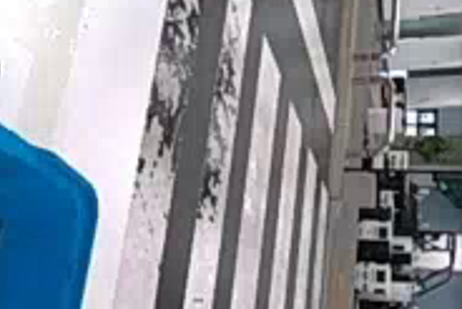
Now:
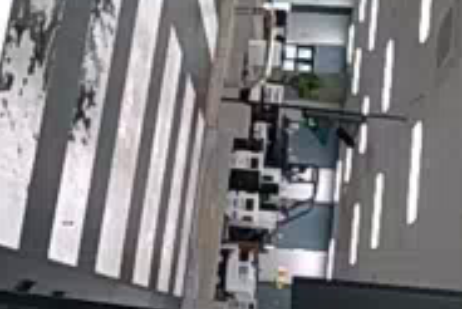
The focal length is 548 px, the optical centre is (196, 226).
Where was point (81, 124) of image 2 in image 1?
[208, 202]
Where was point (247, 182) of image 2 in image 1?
[376, 253]
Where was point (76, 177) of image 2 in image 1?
[205, 254]
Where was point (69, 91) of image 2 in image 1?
[195, 171]
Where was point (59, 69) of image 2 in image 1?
[185, 150]
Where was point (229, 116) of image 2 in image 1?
[353, 186]
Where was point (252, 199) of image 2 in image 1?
[383, 271]
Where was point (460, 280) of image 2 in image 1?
out of view
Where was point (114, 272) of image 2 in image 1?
out of view
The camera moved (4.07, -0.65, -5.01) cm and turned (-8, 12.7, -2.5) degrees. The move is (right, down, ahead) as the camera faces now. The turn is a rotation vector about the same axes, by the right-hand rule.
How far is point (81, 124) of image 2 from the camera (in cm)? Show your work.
Match in image 1: (208, 202)
Lens distortion: small
With the camera's turn undone = (208, 202) rotated by (8, -12.7, 2.5) degrees = (87, 121)
Shift in x = 87 - 81 = 6 px, too small to triangulate
Depth: about 290.6 cm
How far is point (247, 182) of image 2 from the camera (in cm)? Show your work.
Match in image 1: (376, 253)
Lens distortion: small
With the camera's turn undone = (376, 253) rotated by (8, -12.7, 2.5) degrees = (249, 181)
Shift in x = 249 - 247 = 2 px, too small to triangulate
Depth: about 908.1 cm
